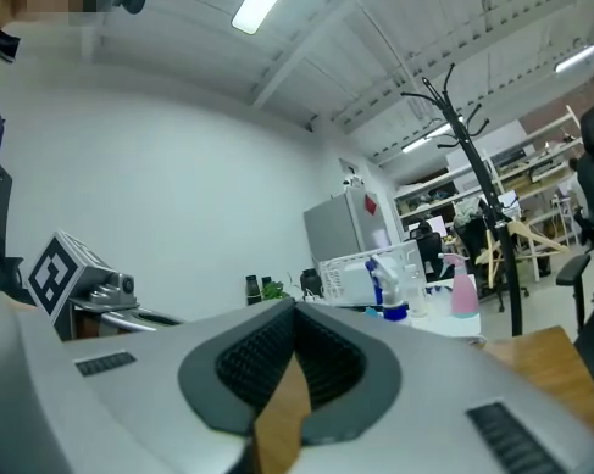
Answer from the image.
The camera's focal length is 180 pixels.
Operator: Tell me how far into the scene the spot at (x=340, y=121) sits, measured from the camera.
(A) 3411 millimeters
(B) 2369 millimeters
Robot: (B)
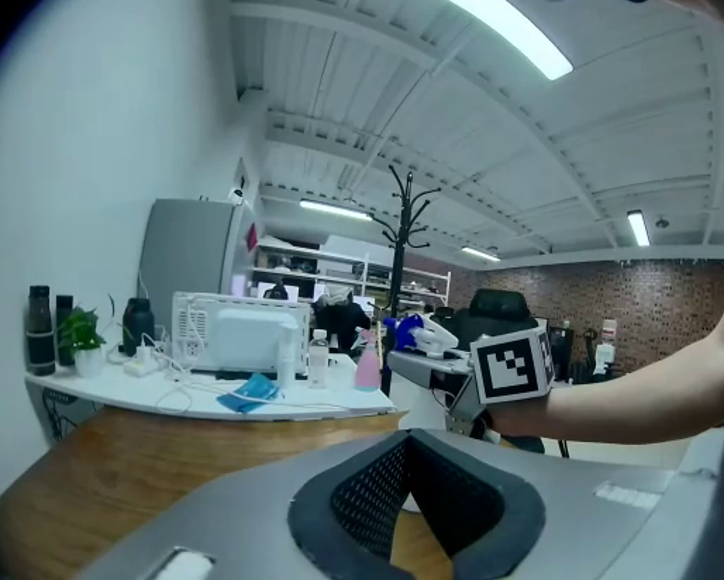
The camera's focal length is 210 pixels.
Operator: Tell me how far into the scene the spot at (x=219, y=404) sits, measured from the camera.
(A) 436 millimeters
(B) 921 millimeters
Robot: (A)
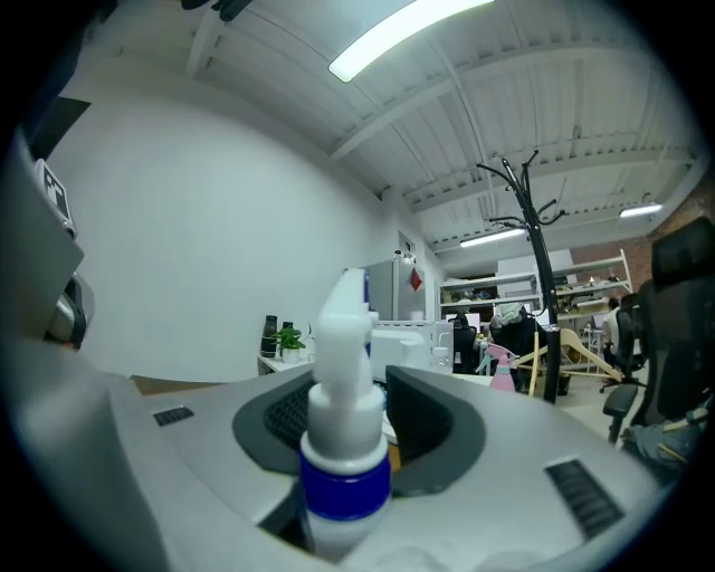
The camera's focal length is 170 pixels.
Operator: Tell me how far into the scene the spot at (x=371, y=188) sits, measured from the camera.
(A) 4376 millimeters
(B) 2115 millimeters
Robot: (B)
